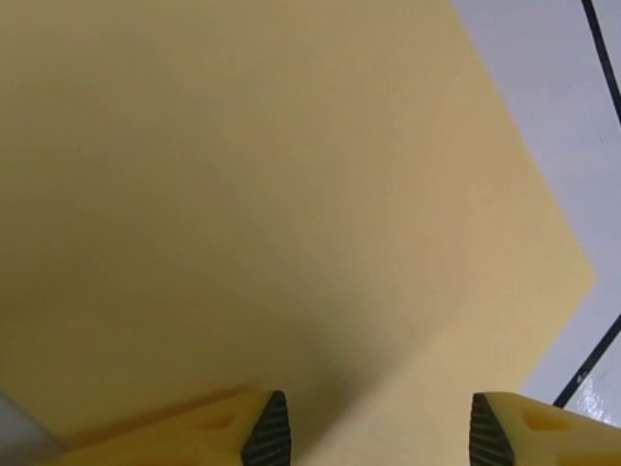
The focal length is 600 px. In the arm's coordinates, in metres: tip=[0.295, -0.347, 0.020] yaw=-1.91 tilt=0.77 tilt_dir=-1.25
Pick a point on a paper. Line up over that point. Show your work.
Paper: pixel (211, 154)
Going straight down, the gripper lands at: (337, 397)
Offset right in the picture ≈ -0.023 m
Offset up in the picture ≈ 0.041 m
Picture right, in the arm's axes = (cos(yaw), sin(yaw)) = (cos(-1.91), sin(-1.91)) = (-0.333, -0.943)
Picture up, in the arm's axes = (-sin(yaw), cos(yaw)) = (0.943, -0.333)
Move = offset right * picture right + offset up * picture up = -0.023 * (-0.333, -0.943) + 0.041 * (0.943, -0.333) = (0.046, 0.008) m
Target = tip + move = (0.295, -0.347) + (0.046, 0.008) = (0.341, -0.339) m
Distance to move = sqrt(0.046^2 + 0.008^2) = 0.047 m
Lined up before moving (within 0.02 m)? 0.047 >= 0.02, so no
